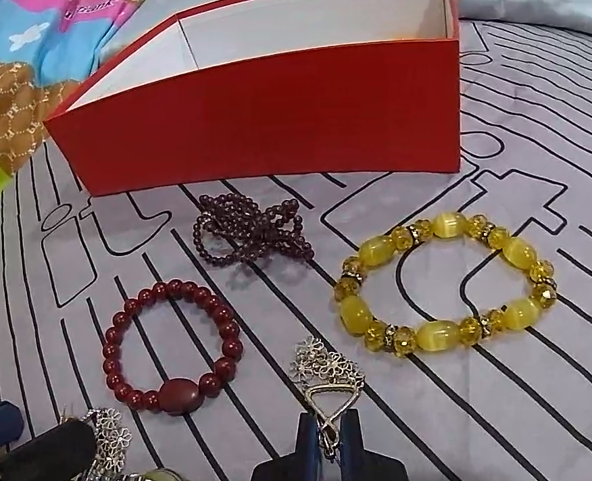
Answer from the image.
Of the spot at pixel [442, 186] and the silver earring located at [328, 377], which one is farther from the camera?
[A] the silver earring located at [328, 377] [B] the spot at pixel [442, 186]
Answer:
B
How far from the camera would you say the spot at pixel [291, 239] is?
[A] 9.6 cm [B] 17.3 cm [C] 31.4 cm
Answer:
B
Tell me the distance between the camera and the spot at pixel [570, 286].
[A] 13.1 cm [B] 7.3 cm [C] 4.1 cm
Answer:
A
distance from camera to the spot at pixel [358, 211]?
[A] 18.2 cm [B] 64.0 cm [C] 34.2 cm
Answer:
A
Let me know the depth of the spot at pixel [85, 372].
[A] 8.7 cm [B] 16.3 cm
Answer:
B
From the camera, how far is the spot at pixel [546, 317]?
[A] 12.6 cm [B] 53.1 cm [C] 32.8 cm [D] 20.3 cm
Answer:
A
What distance separates the spot at pixel [100, 85] from the camera?
[A] 55.4 cm [B] 26.0 cm
Answer:
B
